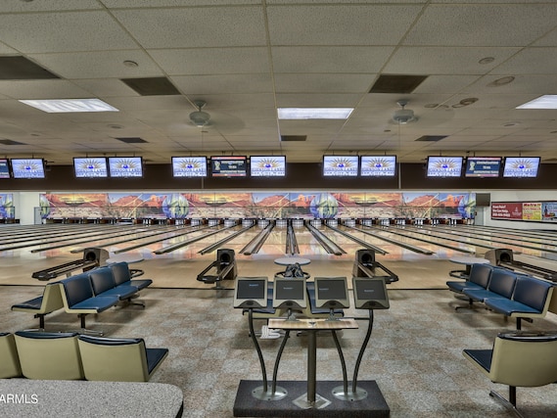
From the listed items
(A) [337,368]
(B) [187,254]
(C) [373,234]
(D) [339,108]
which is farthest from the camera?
(C) [373,234]

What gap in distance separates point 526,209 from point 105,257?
49.4 ft

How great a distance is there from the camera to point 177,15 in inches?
82.3

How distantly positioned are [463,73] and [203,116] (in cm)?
279

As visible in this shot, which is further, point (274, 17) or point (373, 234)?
point (373, 234)

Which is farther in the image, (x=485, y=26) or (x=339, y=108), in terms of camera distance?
(x=339, y=108)

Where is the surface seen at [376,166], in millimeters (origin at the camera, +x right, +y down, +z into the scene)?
(1909, -820, 6443)

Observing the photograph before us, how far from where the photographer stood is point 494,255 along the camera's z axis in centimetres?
535

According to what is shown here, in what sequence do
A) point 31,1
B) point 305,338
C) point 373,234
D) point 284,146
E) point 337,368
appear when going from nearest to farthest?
point 31,1, point 337,368, point 305,338, point 284,146, point 373,234

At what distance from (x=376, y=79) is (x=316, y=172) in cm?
432

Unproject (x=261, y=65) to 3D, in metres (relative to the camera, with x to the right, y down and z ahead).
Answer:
(-0.14, -1.23, 2.84)

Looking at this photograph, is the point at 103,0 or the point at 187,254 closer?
the point at 103,0

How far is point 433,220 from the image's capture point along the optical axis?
16.5 metres

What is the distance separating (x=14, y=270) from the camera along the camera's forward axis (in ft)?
19.0

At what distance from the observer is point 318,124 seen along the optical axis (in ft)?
16.0

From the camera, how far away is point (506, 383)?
1869 mm

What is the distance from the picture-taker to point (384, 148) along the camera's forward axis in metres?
6.63

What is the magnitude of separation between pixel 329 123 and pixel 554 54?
8.67ft

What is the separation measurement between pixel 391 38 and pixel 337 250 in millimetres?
6202

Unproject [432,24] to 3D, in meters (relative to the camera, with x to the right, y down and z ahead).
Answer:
(1.02, -1.22, 2.19)

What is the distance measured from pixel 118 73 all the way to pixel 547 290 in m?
4.35

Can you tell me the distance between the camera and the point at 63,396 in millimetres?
1066

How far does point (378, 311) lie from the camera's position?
3687mm
